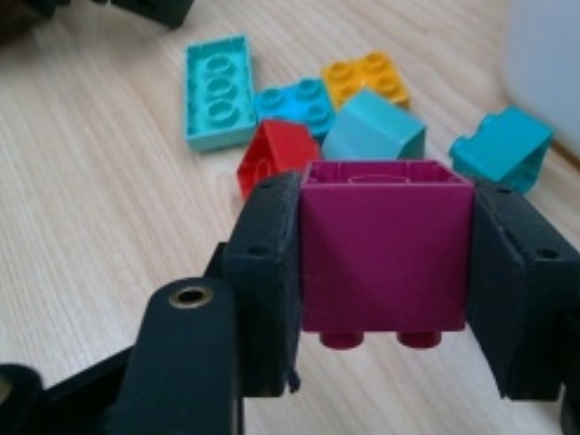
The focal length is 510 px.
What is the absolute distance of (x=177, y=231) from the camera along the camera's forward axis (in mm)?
214

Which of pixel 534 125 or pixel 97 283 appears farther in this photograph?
pixel 97 283

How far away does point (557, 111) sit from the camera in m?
0.182

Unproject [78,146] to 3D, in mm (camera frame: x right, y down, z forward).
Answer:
(-100, -34, 253)

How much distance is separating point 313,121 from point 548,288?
14.5 cm

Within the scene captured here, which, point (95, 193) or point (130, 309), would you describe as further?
point (95, 193)

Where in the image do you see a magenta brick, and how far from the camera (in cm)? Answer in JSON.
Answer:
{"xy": [383, 255], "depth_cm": 9.4}

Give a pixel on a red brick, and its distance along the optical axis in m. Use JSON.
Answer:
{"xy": [275, 154], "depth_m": 0.181}

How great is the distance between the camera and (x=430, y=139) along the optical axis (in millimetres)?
216

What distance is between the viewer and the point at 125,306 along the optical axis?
0.200 metres

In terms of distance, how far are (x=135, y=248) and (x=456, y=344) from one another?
13.0cm

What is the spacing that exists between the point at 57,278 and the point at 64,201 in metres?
0.040

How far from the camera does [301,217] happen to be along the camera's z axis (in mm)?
94

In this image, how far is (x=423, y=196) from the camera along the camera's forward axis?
0.090m

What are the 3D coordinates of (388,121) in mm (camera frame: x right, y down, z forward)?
(37, -35, 184)

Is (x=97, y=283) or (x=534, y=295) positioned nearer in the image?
(x=534, y=295)

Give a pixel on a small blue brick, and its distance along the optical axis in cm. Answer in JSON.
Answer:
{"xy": [294, 102], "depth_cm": 21.6}

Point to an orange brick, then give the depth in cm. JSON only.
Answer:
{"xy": [367, 78], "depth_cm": 21.6}

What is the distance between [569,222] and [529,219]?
0.399ft

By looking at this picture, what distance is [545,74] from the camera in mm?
177

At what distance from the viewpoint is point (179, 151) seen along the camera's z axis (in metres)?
0.239

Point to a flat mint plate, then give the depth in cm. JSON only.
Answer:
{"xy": [219, 90], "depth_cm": 24.6}
